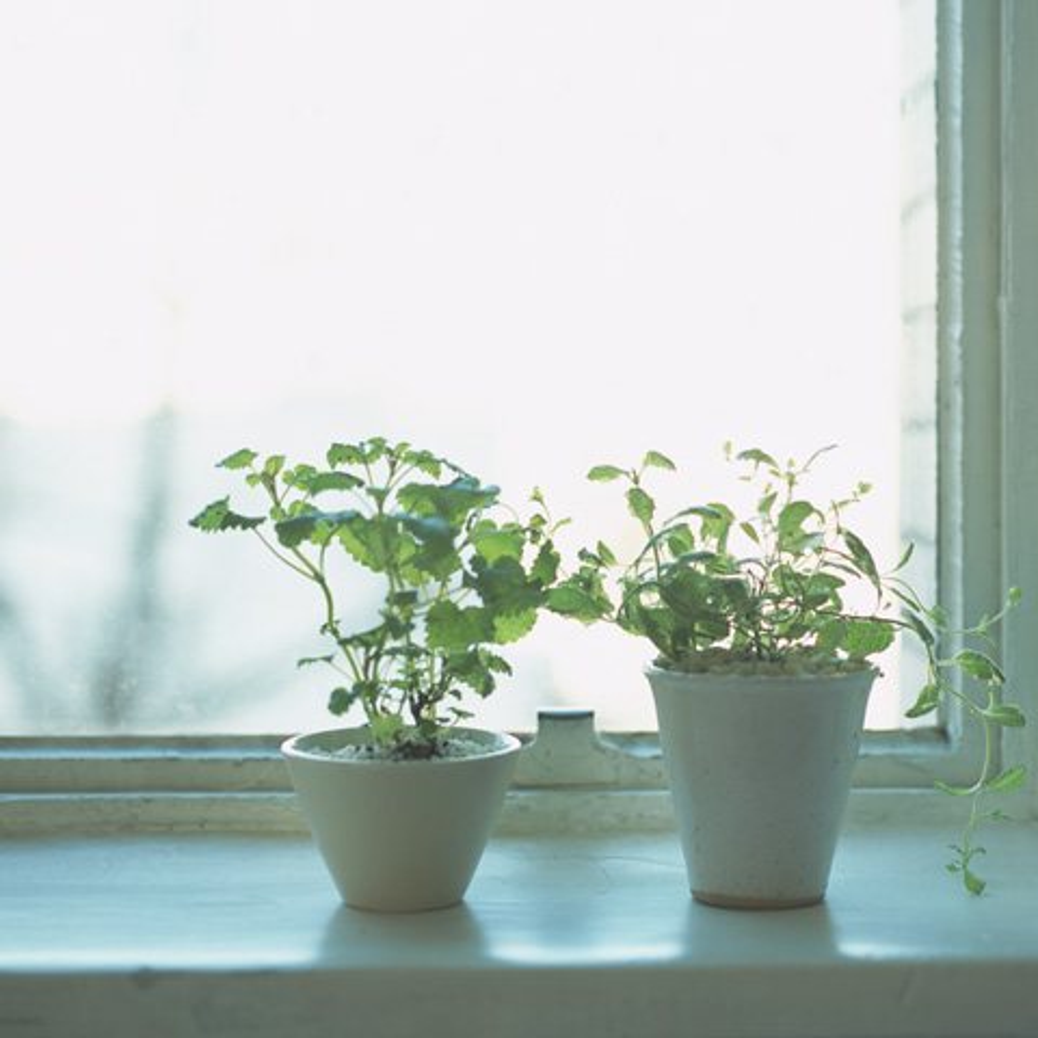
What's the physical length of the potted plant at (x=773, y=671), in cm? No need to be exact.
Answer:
approximately 23cm
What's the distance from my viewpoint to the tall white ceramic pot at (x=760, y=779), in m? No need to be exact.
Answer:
approximately 0.90m
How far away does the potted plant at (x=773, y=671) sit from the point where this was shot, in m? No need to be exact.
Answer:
approximately 0.91m
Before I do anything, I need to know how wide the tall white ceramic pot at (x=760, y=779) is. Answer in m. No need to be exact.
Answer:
approximately 0.10m
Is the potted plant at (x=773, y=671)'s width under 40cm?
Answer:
yes
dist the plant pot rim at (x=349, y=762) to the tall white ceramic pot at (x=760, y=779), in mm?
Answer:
approximately 170mm
